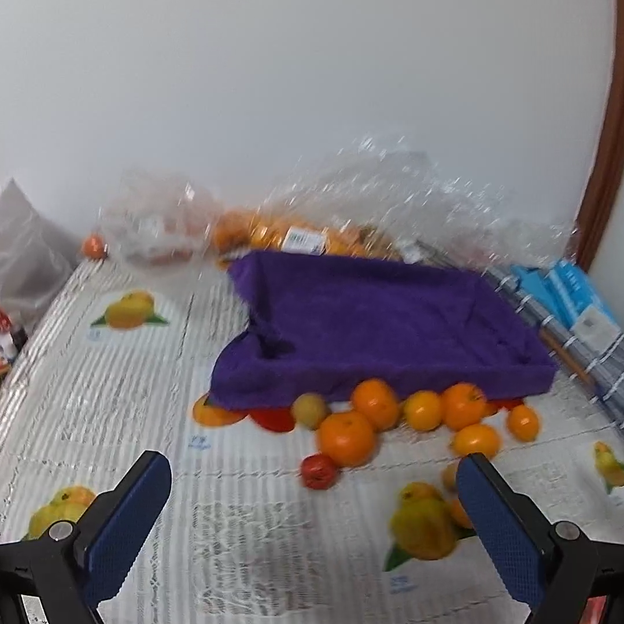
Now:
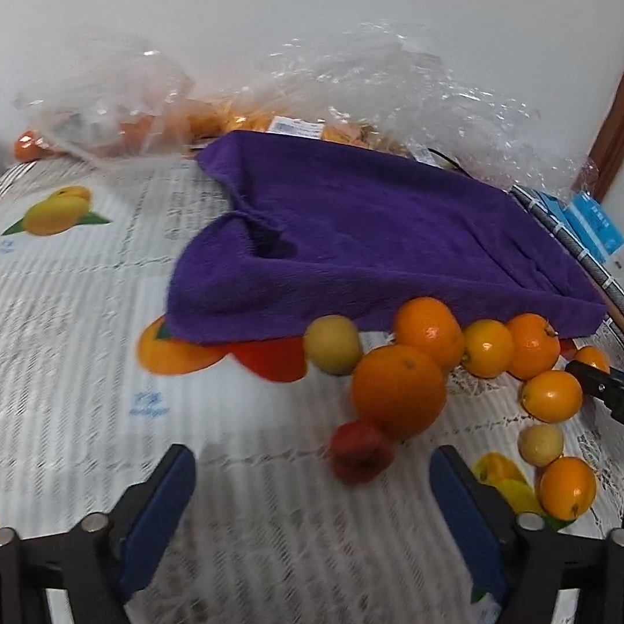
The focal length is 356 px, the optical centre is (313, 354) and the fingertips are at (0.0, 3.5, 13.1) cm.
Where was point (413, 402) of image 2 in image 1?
[348, 446]
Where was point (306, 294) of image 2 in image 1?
[296, 380]
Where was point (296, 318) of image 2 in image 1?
[288, 395]
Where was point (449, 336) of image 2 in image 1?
[381, 405]
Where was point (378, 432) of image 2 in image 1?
[326, 462]
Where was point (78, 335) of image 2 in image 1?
[155, 400]
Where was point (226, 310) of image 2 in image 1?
[246, 391]
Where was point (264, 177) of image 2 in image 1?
[277, 289]
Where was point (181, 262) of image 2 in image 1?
[218, 361]
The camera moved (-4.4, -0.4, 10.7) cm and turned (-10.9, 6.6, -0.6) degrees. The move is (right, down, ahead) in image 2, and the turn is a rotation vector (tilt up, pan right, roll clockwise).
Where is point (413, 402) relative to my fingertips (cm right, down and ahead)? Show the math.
Match in image 1: (348, 446)
Lens distortion: small
Corrected for the turn = (348, 446) rotated by (10.9, -6.6, 0.6) degrees = (306, 376)
Parallax in x = 306 − 413 = -107 px
Pixels from centre = 306 − 313 = -7 px
Depth = (focal length × move right − pixels from centre × move ahead) ÷ parallax = (356 × (-4.4) − (-7) × 10.7) ÷ (-107) = (-1566.4 − (-74.9)) ÷ (-107) = -1491.5 ÷ (-107) = 13.9 cm
Right of the camera ≈ 4.1 cm
Down from the camera ≈ 2.0 cm
Offset = (right, down, depth) − fingertips = (4.1, 2.0, 13.9) − (0.0, 3.5, 13.1) = (4.1, -1.5, 0.8) cm
Would the fingertips close on that exact spot? maybe
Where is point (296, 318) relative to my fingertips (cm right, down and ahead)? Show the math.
Match in image 1: (288, 395)
Lens distortion: small
Corrected for the turn = (288, 395) rotated by (10.9, -6.6, 0.6) degrees = (246, 327)
Parallax in x = 246 − 296 = -50 px
Pixels from centre = 246 − 313 = -67 px
Depth = (focal length × move right − pixels from centre × move ahead) ÷ parallax = (356 × (-4.4) − (-67) × 10.7) ÷ (-50) = (-1566.4 − (-716.9)) ÷ (-50) = -849.5 ÷ (-50) = 17.0 cm
Right of the camera = (x − centre x) × depth ÷ focal length = (296 − 313) × 17.0 ÷ 356 = -0.8 cm
Down from the camera = (y − centre y) × depth ÷ focal length = (318 − 354) × 17.0 ÷ 356 = -1.7 cm
Offset = (right, down, depth) − fingertips = (-0.8, -1.7, 17.0) − (0.0, 3.5, 13.1) = (-0.8, -5.2, 3.9) cm
Would the fingertips close on that exact spot? no
